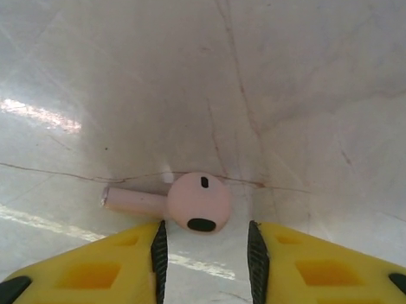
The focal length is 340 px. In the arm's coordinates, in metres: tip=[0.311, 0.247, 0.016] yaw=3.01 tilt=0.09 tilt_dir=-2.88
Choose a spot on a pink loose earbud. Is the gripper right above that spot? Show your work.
Pink loose earbud: at (187, 203)
Where the gripper would land: (205, 228)
Error right in the picture ≈ -0.005 m
Error up in the picture ≈ 0.014 m
Picture right, in the arm's axes = (cos(yaw), sin(yaw)) = (cos(3.01), sin(3.01)) = (-0.991, 0.131)
Picture up, in the arm's axes = (-sin(yaw), cos(yaw)) = (-0.131, -0.991)
Move = error right · picture right + error up · picture up = -0.005 · (-0.991, 0.131) + 0.014 · (-0.131, -0.991) = (0.003, -0.015) m
Target = tip + move = (0.311, 0.247) + (0.003, -0.015) = (0.314, 0.232) m
Length of the move = √(0.003² + (-0.015)²) = 0.015 m
Lined up (within 0.02 m)? 0.015 < 0.02, so yes
